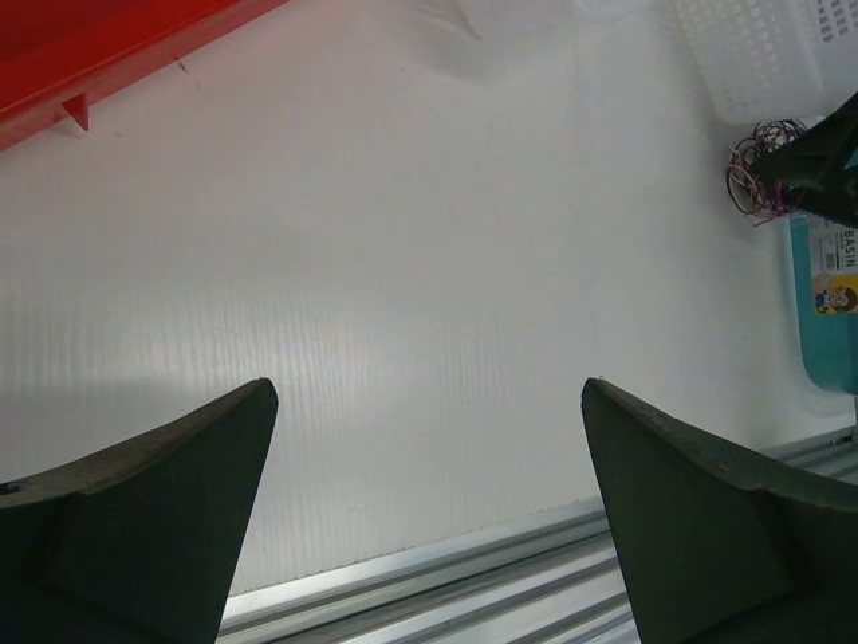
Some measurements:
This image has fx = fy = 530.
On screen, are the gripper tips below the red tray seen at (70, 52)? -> Yes.
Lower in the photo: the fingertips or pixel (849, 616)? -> Pixel (849, 616).
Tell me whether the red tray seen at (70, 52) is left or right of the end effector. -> Left.
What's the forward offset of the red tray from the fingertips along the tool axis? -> 10.0 cm.
